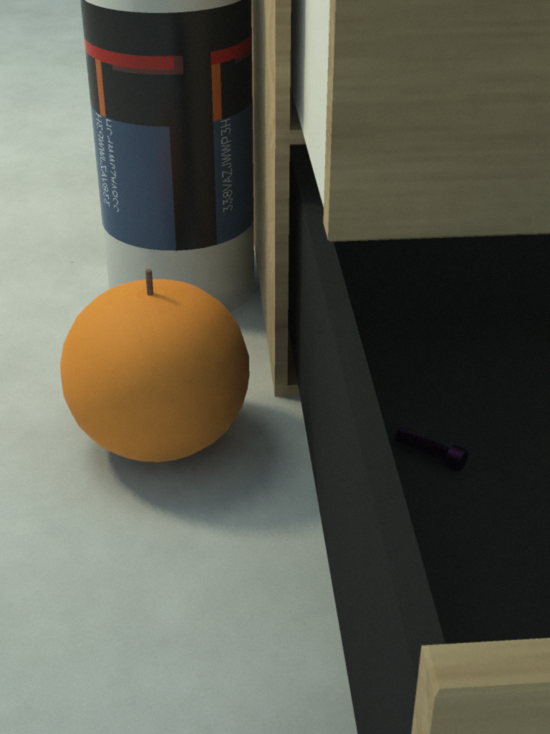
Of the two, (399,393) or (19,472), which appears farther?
(399,393)

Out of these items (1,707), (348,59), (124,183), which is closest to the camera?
(348,59)

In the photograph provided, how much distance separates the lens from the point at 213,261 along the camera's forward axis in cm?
50.2

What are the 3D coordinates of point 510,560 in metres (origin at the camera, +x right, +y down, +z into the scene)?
(0.082, 0.067, 0.364)

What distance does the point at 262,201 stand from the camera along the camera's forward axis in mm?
493

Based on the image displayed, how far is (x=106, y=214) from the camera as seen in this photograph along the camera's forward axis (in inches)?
19.83

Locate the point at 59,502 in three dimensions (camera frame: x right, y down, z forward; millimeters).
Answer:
(-83, 52, 403)

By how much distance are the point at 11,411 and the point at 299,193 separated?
0.515ft

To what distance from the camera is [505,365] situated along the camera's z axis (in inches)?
18.45

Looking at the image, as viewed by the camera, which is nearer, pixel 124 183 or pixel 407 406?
pixel 407 406

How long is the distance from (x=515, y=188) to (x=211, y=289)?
22.6 centimetres

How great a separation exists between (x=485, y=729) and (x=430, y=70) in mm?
177

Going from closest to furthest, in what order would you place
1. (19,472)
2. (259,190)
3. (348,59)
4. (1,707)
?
(348,59)
(1,707)
(19,472)
(259,190)

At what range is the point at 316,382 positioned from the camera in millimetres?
383

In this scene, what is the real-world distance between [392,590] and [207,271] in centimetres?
29.0

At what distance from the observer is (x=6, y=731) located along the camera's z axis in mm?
315

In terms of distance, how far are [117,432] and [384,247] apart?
0.534 feet

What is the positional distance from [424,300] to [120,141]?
0.524 ft

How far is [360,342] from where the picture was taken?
32.2 cm

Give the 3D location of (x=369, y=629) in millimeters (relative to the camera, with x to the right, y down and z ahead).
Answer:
(25, 69, 276)

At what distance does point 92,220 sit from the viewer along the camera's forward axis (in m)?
0.614

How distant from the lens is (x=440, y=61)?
11.27 inches

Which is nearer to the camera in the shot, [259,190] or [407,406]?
[407,406]
